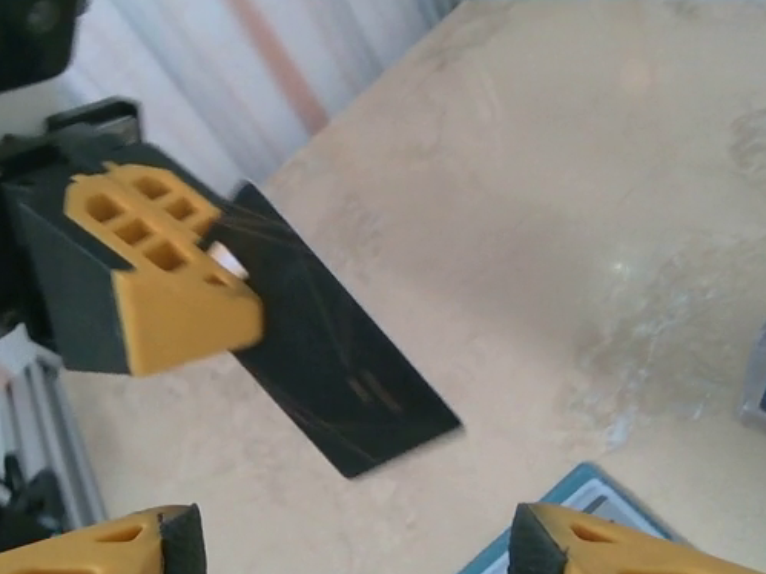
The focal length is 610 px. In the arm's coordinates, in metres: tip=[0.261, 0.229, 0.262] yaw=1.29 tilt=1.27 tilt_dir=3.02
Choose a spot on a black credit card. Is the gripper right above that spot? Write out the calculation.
Black credit card: at (327, 356)
Spot straight below the gripper: below the picture
Offset right in the picture ≈ -0.025 m
Offset up in the picture ≈ 0.068 m
Picture right, in the arm's axes = (cos(yaw), sin(yaw)) = (cos(1.29), sin(1.29)) = (0.277, 0.961)
Picture up, in the arm's axes = (-sin(yaw), cos(yaw)) = (-0.961, 0.277)
Move = offset right × picture right + offset up × picture up = -0.025 × (0.277, 0.961) + 0.068 × (-0.961, 0.277) = (-0.072, -0.005) m
Target = tip + move = (0.261, 0.229) + (-0.072, -0.005) = (0.189, 0.224) m
Distance to move = √((-0.072)² + (-0.005)²) = 0.072 m
Lined up (within 0.02 m)? 0.072 ≥ 0.02, so no
